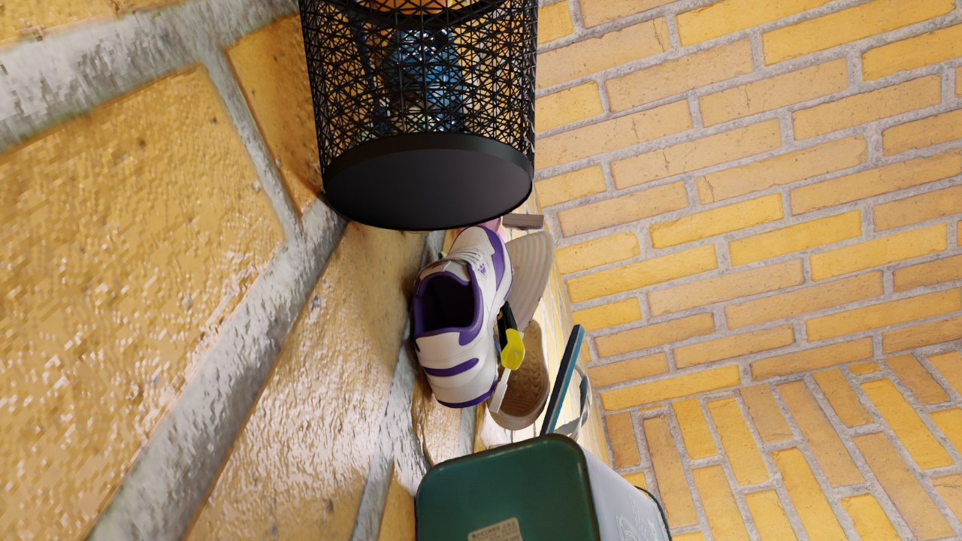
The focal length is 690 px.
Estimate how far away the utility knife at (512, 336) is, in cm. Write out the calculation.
Edge pixels: (507, 302), (513, 370)
Real span across the view ~ 7.9 cm
Span in the image = sqrt((513 - 507)**2 + (370 - 302)**2) = 68 px
Distance = focal length * real span / span in the image = 690 * 7.9 / 68 = 80.2 cm
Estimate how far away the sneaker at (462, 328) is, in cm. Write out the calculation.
Edge pixels: (476, 225), (448, 407)
Real span across the view ~ 19.6 cm
Span in the image = sqrt((476 - 448)**2 + (407 - 225)**2) = 184 px
Distance = focal length * real span / span in the image = 690 * 19.6 / 184 = 73.5 cm
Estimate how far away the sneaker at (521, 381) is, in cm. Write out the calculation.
Edge pixels: (539, 324), (500, 426)
Real span across the view ~ 16.0 cm
Span in the image = sqrt((539 - 500)**2 + (426 - 324)**2) = 109 px
Distance = focal length * real span / span in the image = 690 * 16.0 / 109 = 101.3 cm
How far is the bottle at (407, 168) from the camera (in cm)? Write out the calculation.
Edge pixels: (409, 89), (408, 230)
Real span across the view ~ 15.4 cm
Span in the image = sqrt((409 - 408)**2 + (230 - 89)**2) = 141 px
Distance = focal length * real span / span in the image = 690 * 15.4 / 141 = 75.4 cm
